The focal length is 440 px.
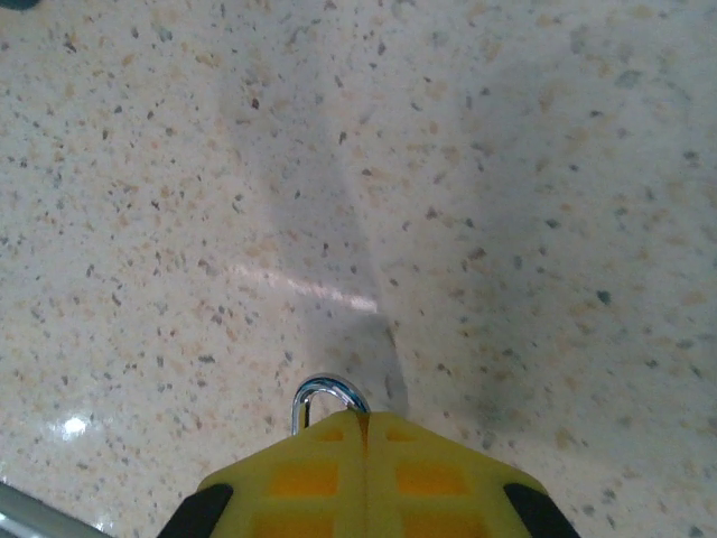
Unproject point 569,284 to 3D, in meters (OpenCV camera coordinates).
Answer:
(0.042, 0.002, 0.088)

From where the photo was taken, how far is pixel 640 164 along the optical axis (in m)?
0.08

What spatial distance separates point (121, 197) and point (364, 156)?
71 millimetres

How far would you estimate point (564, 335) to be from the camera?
0.09 metres

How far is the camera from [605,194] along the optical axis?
8.1 cm

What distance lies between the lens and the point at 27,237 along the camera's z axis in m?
0.14

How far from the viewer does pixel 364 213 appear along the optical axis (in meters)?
0.10

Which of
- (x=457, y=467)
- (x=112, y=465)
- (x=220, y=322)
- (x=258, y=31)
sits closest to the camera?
(x=457, y=467)

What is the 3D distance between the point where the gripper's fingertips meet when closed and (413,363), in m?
0.02

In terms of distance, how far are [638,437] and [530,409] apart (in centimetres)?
2.2

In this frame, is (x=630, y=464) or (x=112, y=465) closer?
(x=630, y=464)

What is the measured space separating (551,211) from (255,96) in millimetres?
68

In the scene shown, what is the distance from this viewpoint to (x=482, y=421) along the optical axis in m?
0.10

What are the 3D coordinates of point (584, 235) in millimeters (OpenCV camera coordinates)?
(43, -7, 84)

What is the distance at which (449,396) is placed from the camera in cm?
10.4

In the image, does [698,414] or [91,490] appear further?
[91,490]

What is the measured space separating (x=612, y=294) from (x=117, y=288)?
13.0 cm

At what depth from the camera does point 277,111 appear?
0.318 feet

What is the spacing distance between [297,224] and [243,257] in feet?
0.06

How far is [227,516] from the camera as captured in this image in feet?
0.19

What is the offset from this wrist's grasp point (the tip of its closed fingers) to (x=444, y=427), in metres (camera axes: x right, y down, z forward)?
(0.019, 0.003, 0.015)

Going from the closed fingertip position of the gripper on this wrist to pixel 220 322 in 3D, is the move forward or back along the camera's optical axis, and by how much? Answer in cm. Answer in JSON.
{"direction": "forward", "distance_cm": 2.8}

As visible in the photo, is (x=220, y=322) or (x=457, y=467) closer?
(x=457, y=467)

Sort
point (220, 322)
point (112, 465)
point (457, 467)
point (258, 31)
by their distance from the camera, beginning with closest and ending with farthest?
1. point (457, 467)
2. point (258, 31)
3. point (220, 322)
4. point (112, 465)

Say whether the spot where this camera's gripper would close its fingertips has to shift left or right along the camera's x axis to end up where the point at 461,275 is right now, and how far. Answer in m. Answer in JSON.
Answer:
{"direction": "right", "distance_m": 0.020}

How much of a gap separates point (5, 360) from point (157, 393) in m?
0.07

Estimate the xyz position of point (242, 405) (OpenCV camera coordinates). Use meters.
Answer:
(-0.034, 0.038, 0.127)
